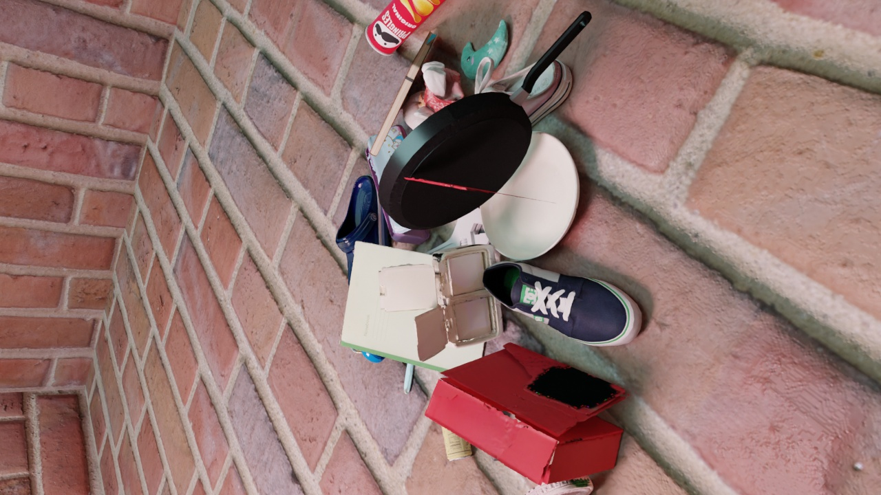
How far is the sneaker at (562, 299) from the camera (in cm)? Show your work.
Edges: (483, 275), (641, 328)
Real span parallel to the image plane ~ 21.7 cm
Span in pixels = sqrt((641 - 483)**2 + (328 - 275)**2) = 167 px
Focal length ~ 630 px
Distance = focal length * real span / span in pixels = 630 * 21.7 / 167 = 81.9 cm
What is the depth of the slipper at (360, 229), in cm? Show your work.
Edges: (369, 175), (349, 283)
Real span parallel to the image plane ~ 20.7 cm
Span in pixels = sqrt((369 - 349)**2 + (283 - 175)**2) = 110 px
Distance = focal length * real span / span in pixels = 630 * 20.7 / 110 = 118.6 cm
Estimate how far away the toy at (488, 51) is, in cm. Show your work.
Edges: (460, 66), (508, 34)
Real span parallel to the image plane ~ 9.3 cm
Span in pixels = sqrt((508 - 460)**2 + (66 - 34)**2) = 58 px
Distance = focal length * real span / span in pixels = 630 * 9.3 / 58 = 101.0 cm
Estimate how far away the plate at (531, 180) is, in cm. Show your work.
Edges: (569, 153), (499, 253)
Real span parallel to the image plane ~ 17.4 cm
Span in pixels = sqrt((569 - 499)**2 + (253 - 153)**2) = 122 px
Distance = focal length * real span / span in pixels = 630 * 17.4 / 122 = 89.9 cm
